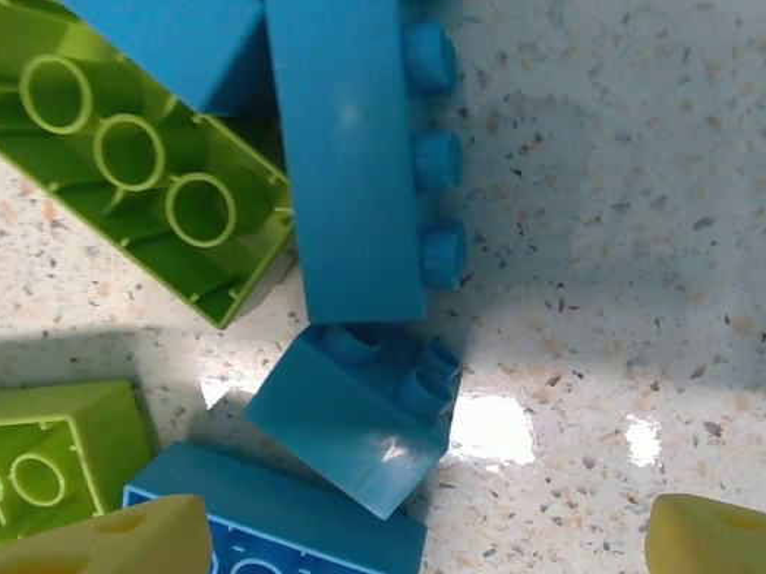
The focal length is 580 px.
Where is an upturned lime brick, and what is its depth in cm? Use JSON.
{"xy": [123, 144], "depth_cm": 10.4}
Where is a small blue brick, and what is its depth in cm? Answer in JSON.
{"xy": [358, 415], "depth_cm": 9.7}
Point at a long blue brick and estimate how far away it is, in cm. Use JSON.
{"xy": [343, 144], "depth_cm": 8.5}
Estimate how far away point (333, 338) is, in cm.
9.8
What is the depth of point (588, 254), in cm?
11.5
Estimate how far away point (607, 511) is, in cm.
13.0
